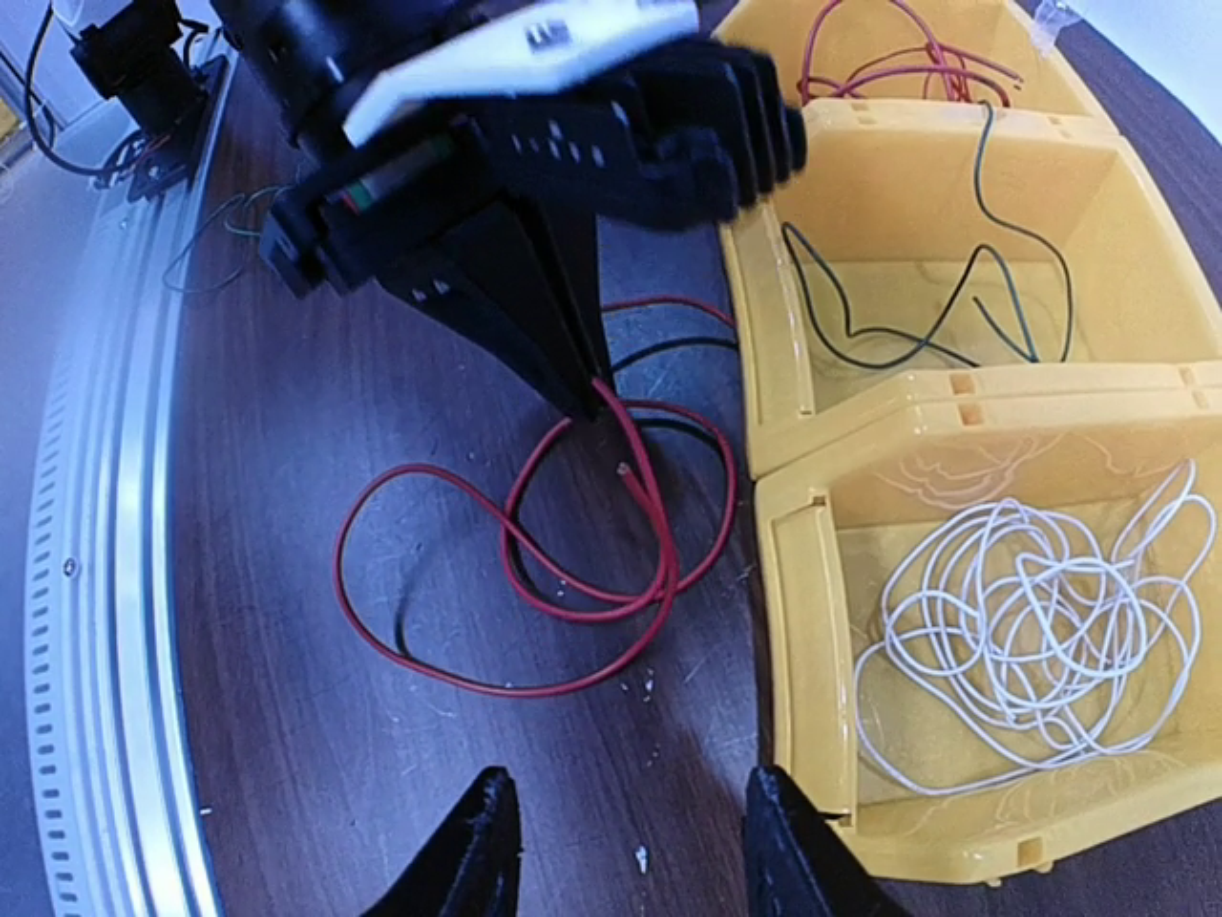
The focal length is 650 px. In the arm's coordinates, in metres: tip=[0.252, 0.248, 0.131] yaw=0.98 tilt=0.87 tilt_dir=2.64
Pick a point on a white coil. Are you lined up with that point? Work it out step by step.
White coil: at (1033, 625)
Going straight down, the gripper lands at: (667, 773)
Gap right in the picture ≈ 0.134 m
Gap up in the picture ≈ 0.038 m
Picture right, in the arm's axes = (cos(yaw), sin(yaw)) = (cos(0.98), sin(0.98)) = (0.557, 0.830)
Picture up, in the arm's axes = (-sin(yaw), cos(yaw)) = (-0.830, 0.557)
Move = gap right × picture right + gap up × picture up = 0.134 × (0.557, 0.830) + 0.038 × (-0.830, 0.557) = (0.043, 0.132) m
Target = tip + move = (0.252, 0.248) + (0.043, 0.132) = (0.295, 0.380) m
Length of the move = √(0.043² + 0.132²) = 0.139 m
Lined up (within 0.02 m)? 0.139 ≥ 0.02, so no
